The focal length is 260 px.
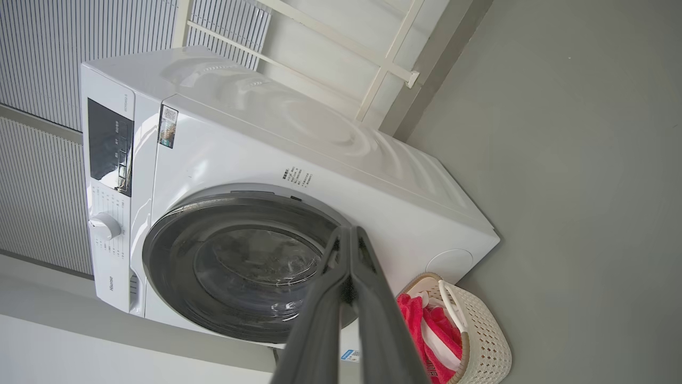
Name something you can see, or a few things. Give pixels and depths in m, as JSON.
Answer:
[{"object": "door", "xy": [170, 255], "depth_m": 0.506}, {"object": "basket", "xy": [485, 341], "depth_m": 0.445}]

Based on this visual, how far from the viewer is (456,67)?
1060 mm

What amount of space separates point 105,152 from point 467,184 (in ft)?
2.726

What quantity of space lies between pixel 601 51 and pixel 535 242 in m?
0.419

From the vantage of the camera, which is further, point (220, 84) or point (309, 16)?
point (309, 16)

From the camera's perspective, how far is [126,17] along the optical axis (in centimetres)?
110.5

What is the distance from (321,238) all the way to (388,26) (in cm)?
112.0

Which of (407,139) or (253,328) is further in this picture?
(407,139)

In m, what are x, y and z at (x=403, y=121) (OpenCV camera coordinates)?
(0.292, -0.424, 1.200)

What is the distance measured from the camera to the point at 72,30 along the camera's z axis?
40.92 inches

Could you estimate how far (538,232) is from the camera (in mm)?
514

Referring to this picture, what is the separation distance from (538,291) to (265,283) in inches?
23.54

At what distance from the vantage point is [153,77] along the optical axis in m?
0.423

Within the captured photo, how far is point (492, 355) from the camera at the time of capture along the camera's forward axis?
439 mm

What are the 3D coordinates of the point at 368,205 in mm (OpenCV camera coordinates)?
(54, -16, 493)

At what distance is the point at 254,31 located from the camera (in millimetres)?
1138

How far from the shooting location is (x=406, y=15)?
1.069 metres

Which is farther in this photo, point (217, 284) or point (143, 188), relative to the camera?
point (217, 284)
